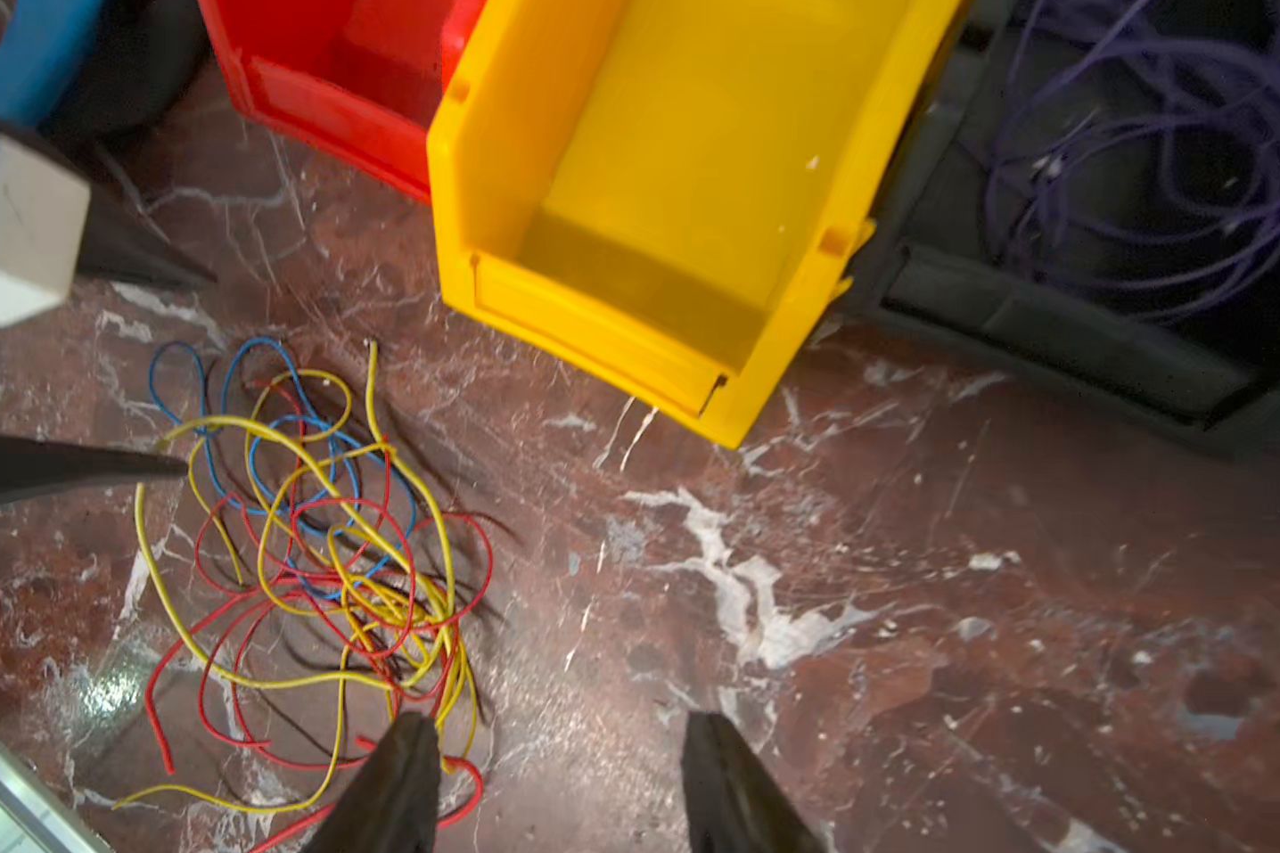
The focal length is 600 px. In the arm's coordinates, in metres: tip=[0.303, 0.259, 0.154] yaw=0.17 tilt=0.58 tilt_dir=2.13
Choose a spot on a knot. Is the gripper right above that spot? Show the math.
Knot: pixel (325, 560)
Spot straight below the gripper: (651, 561)
Gap right in the picture ≈ -0.145 m
Gap up in the picture ≈ -0.007 m
Picture right, in the arm's axes = (cos(yaw), sin(yaw)) = (cos(0.17), sin(0.17)) = (0.986, 0.169)
Picture up, in the arm's axes = (-sin(yaw), cos(yaw)) = (-0.169, 0.986)
Move = gap right × picture right + gap up × picture up = -0.145 × (0.986, 0.169) + (-0.007) × (-0.169, 0.986) = (-0.142, -0.031) m
Target = tip + move = (0.303, 0.259) + (-0.142, -0.031) = (0.161, 0.228) m
Length of the move = √((-0.142)² + (-0.031)²) = 0.145 m
Lined up (within 0.02 m)? 0.145 ≥ 0.02, so no
